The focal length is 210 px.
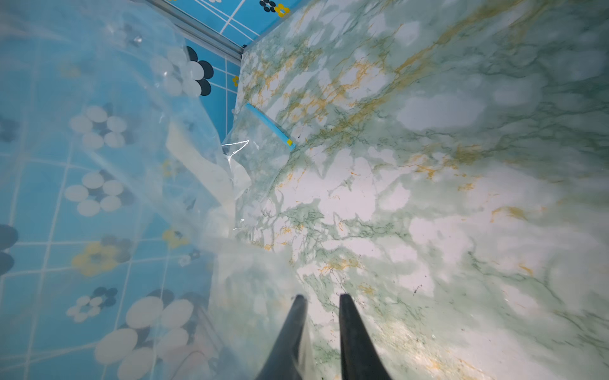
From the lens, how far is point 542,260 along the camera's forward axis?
0.536 feet

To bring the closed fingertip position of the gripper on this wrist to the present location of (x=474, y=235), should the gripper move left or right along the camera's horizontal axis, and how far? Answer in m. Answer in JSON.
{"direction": "right", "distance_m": 0.143}

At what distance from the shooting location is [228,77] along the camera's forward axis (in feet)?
2.09

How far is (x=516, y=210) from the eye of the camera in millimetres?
177

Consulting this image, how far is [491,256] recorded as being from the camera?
0.18 metres

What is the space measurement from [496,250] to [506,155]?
0.08 m

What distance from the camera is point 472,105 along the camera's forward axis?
0.21 meters

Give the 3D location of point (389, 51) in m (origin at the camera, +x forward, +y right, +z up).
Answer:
(0.280, 0.095, 0.166)

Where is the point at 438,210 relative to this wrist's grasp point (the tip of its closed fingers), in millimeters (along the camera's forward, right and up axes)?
(122, 123, 27)

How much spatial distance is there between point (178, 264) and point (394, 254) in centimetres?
58.2

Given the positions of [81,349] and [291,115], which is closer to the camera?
[291,115]

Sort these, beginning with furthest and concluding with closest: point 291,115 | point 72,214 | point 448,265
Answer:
point 72,214 → point 291,115 → point 448,265

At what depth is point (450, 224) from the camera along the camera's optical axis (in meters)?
0.21

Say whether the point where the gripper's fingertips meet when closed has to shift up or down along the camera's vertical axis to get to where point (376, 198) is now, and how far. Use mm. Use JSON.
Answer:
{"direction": "up", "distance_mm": 37}

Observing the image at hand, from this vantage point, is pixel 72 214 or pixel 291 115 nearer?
pixel 291 115

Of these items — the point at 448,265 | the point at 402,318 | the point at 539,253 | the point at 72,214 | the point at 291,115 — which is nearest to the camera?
the point at 539,253

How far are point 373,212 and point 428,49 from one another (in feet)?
0.62

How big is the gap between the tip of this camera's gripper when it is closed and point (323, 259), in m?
0.22

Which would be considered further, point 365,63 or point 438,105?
point 365,63

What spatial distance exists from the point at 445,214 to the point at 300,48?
383 millimetres

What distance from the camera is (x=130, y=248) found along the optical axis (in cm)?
51.9

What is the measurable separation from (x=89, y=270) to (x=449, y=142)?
73.4 centimetres

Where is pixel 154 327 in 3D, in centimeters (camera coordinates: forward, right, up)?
(56.8, -43.3, -35.4)

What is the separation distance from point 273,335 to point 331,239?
0.19m

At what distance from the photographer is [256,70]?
537 mm

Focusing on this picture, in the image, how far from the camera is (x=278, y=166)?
1.361 ft

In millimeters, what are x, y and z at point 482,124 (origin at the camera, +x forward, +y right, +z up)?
(201, 156, 54)
